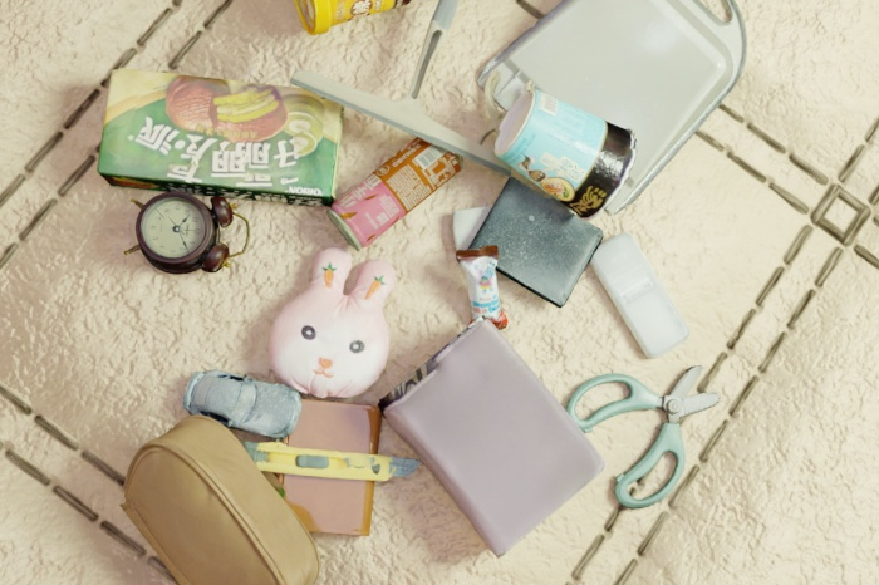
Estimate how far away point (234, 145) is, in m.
1.167
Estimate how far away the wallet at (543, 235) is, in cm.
122.0
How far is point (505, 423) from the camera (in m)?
1.106
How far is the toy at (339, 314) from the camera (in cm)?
118.3
